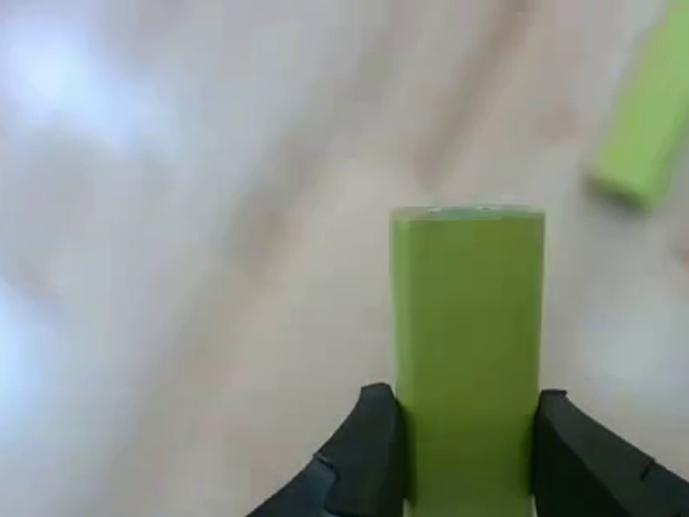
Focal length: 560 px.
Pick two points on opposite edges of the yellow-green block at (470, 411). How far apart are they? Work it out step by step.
Physical size ≈ 2.2 cm
Edge pixels: (405, 411), (533, 411)
Size in the image = 533 - 405 = 128 px
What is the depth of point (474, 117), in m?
0.22
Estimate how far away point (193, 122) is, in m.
0.24
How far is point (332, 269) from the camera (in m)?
0.22
